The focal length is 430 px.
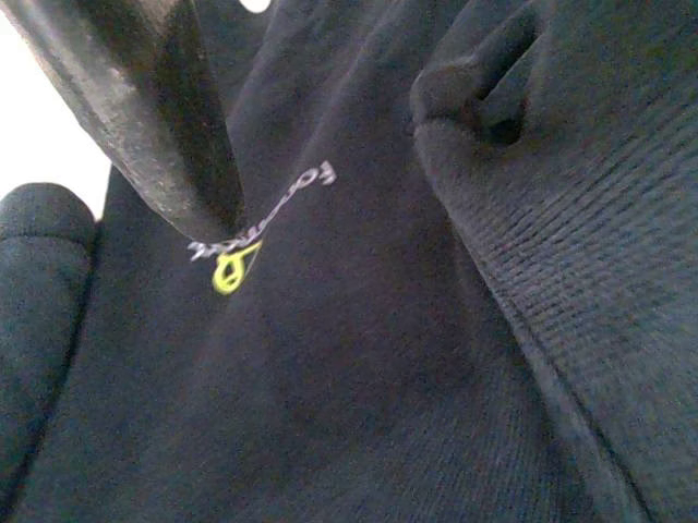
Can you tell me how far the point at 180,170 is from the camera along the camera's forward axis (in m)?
0.069

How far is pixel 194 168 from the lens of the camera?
70 mm

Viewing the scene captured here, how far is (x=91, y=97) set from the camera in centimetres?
6.0

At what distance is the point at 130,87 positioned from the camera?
60 mm

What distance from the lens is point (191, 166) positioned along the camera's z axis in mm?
70
